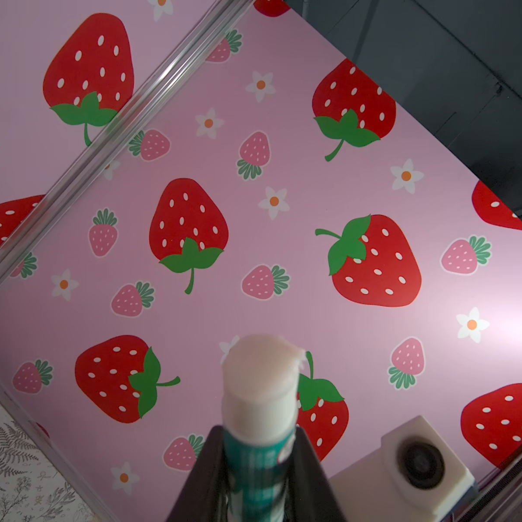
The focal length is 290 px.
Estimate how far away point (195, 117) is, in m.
0.61
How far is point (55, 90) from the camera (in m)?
0.49
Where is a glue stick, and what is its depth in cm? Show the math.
Position in the image: (248, 417)
Edges: (223, 425), (295, 433)
Apparent size = sqrt((295 - 223)^2 + (433 - 425)^2) = 72 px
Real size: about 1.8 cm
Depth = focal length * real size / apparent size = 290 * 1.8 / 72 = 7.2 cm
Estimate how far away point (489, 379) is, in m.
0.56
